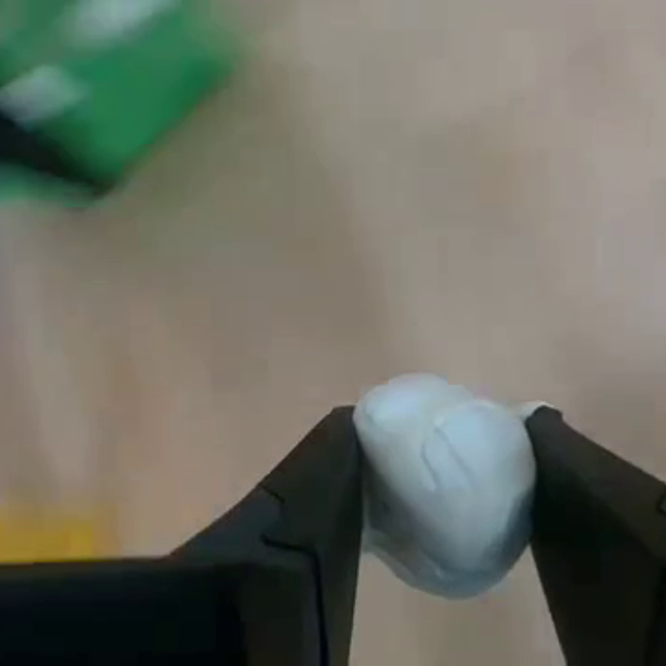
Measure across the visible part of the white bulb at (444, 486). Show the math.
Actual size ~ 3.5 cm
Endpoints: (444, 378), (444, 596)
Size in pixels = 596 - 378 = 218 px
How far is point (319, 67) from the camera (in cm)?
27.9
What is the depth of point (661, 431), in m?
0.209
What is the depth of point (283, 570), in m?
0.053
